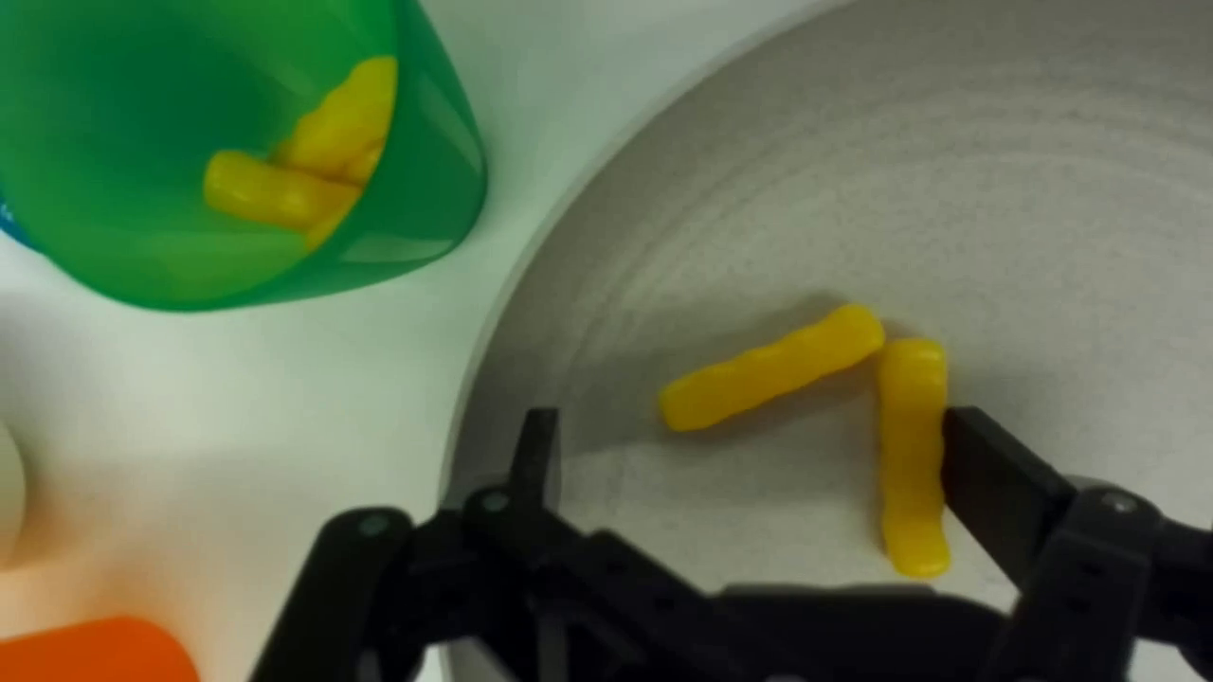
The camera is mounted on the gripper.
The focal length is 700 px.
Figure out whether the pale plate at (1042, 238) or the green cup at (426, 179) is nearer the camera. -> The green cup.
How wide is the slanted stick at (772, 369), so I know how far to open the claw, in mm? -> 13 millimetres.
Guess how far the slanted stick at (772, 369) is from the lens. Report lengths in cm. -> 16.2 centimetres.
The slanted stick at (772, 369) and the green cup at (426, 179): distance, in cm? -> 8.7 centimetres.
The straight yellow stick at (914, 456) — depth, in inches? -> 6.2 inches.
